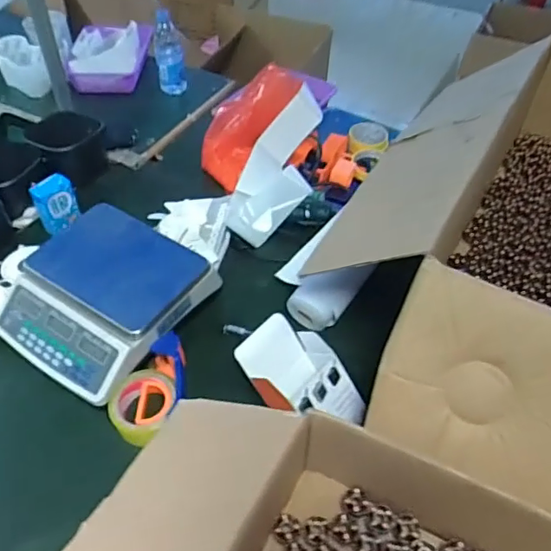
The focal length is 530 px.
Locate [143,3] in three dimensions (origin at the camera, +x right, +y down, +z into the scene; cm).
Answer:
(-41.9, -86.3, 168.6)

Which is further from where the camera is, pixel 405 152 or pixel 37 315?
pixel 405 152

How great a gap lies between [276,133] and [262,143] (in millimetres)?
39

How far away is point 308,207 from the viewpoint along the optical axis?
1.02 metres

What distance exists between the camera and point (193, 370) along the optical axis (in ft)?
3.01

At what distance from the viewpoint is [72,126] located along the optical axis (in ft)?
3.99

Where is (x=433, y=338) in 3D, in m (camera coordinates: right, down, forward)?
(0.181, 0.072, 0.608)

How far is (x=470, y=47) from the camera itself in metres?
2.47

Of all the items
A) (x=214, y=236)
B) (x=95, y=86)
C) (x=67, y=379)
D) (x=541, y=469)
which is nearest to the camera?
(x=541, y=469)

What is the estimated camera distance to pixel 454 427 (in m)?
0.60

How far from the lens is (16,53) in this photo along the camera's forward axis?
4.798 ft

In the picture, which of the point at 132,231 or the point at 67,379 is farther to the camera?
the point at 132,231

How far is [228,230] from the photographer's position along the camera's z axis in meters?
1.01

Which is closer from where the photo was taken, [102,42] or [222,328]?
[222,328]

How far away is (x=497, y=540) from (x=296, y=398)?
27.2cm

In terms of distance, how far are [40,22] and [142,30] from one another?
453mm

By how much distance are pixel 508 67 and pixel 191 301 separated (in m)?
0.75

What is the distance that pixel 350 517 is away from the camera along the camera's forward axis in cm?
57.1

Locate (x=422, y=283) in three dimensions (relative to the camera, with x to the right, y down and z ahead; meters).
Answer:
(0.165, 0.009, 0.598)

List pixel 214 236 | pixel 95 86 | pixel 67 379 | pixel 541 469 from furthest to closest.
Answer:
pixel 95 86
pixel 214 236
pixel 67 379
pixel 541 469

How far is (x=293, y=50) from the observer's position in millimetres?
1820

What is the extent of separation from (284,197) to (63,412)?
21.43 inches

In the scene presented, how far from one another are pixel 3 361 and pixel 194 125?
0.71 m
